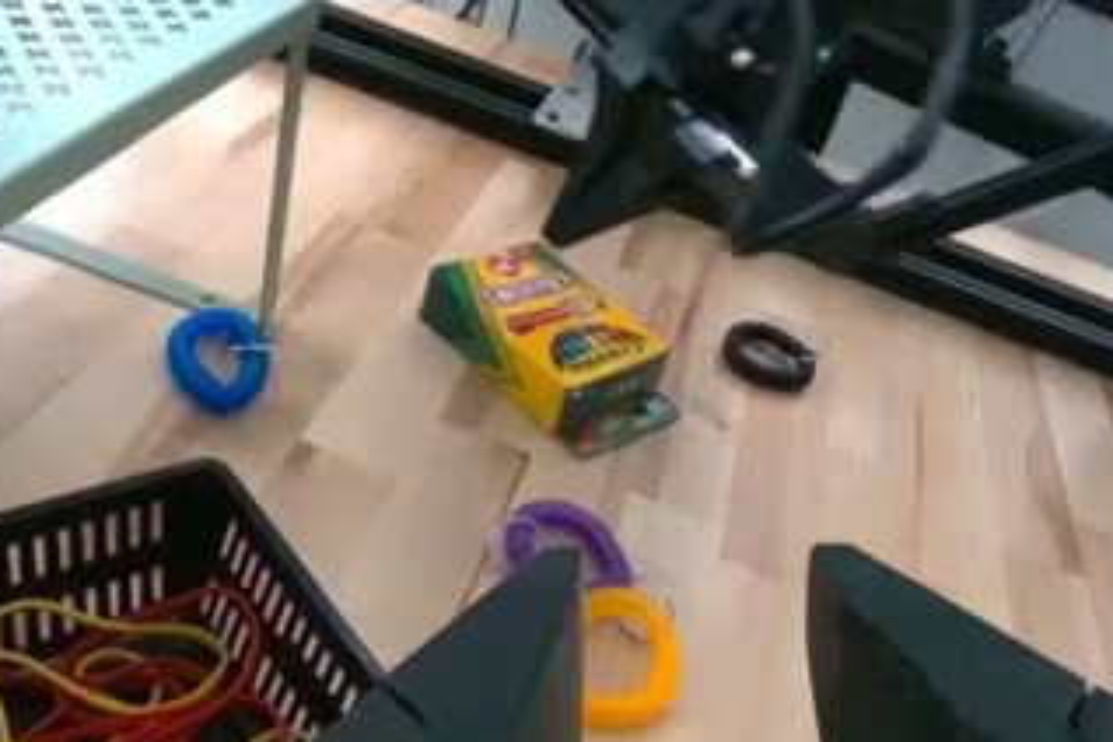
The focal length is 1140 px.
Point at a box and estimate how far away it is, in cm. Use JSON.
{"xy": [526, 320], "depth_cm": 50.6}
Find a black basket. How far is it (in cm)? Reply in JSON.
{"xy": [113, 547], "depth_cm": 34.0}
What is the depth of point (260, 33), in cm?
38.5
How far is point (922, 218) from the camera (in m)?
0.706
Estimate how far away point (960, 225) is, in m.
0.701
